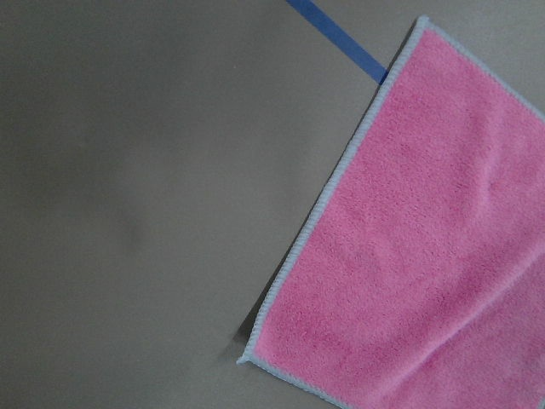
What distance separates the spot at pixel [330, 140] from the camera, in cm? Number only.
24.6
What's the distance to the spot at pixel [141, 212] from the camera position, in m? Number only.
0.224
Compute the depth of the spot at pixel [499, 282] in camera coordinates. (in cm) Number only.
28.4
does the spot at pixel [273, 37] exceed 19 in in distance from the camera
no
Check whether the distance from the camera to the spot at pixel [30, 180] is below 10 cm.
no
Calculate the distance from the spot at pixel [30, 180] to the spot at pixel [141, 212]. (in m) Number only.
0.059
